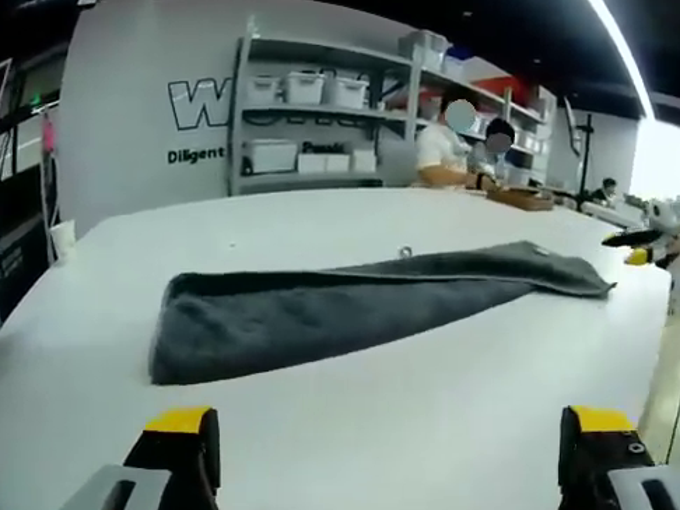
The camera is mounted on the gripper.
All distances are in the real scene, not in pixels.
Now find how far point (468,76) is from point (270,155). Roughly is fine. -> 313 cm
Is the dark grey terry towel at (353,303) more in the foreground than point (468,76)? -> yes
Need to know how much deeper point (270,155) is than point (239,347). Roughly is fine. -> 206 cm
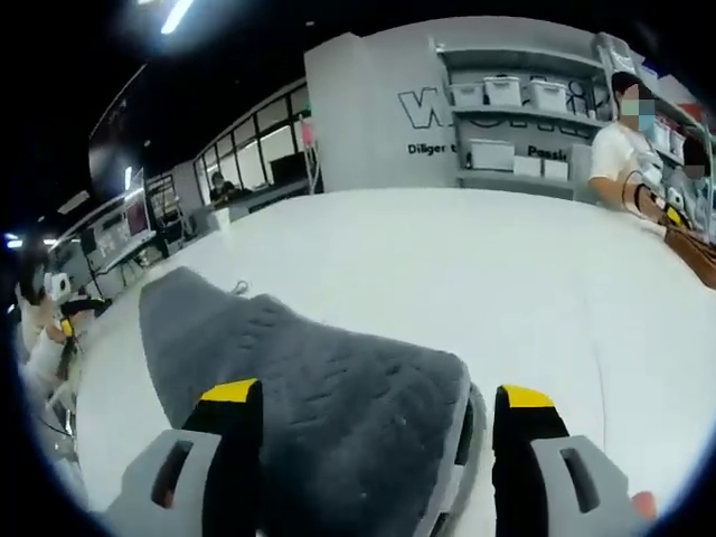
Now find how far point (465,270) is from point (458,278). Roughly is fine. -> 2 cm
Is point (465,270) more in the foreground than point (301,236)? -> yes
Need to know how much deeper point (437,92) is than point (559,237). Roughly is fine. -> 149 cm
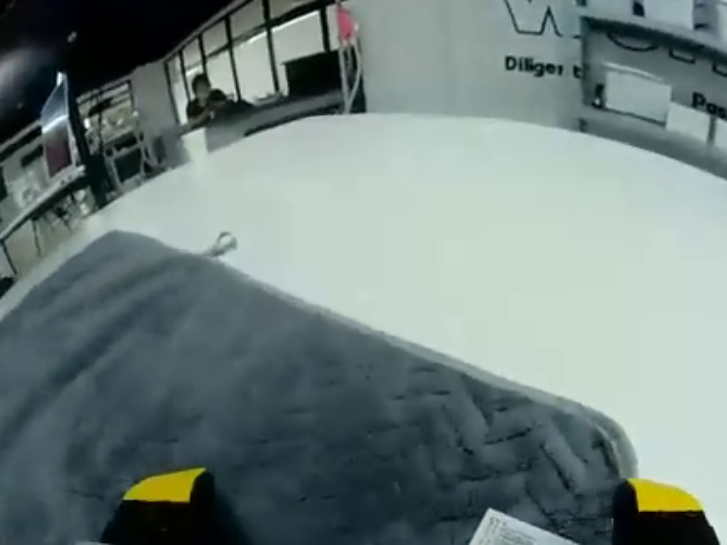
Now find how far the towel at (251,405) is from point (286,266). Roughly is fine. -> 14 cm
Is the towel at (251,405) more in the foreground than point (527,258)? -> yes
